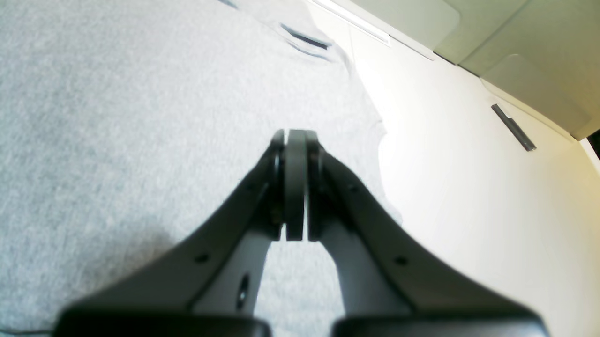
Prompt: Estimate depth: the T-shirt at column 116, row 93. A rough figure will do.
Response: 9 inches.

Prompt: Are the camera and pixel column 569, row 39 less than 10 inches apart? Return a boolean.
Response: False

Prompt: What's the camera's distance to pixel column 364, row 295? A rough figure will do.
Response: 3 inches.

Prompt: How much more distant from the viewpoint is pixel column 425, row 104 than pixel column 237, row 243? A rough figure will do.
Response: 18 inches.

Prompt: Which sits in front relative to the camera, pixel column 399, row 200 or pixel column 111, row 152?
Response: Pixel column 111, row 152.

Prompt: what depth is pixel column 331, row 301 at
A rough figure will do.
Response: 9 inches.

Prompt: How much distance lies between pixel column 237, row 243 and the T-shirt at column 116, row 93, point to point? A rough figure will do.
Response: 9 inches.

